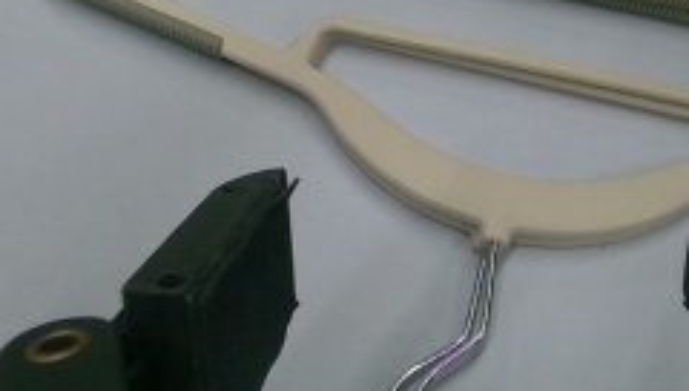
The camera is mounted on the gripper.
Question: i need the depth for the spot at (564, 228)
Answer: 17.4 centimeters

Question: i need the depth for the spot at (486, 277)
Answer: 17.0 centimeters

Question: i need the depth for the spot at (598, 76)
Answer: 20.7 centimeters

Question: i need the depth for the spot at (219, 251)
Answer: 7.8 centimeters

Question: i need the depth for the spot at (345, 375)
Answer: 15.8 centimeters

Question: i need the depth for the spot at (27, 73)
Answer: 21.9 centimeters

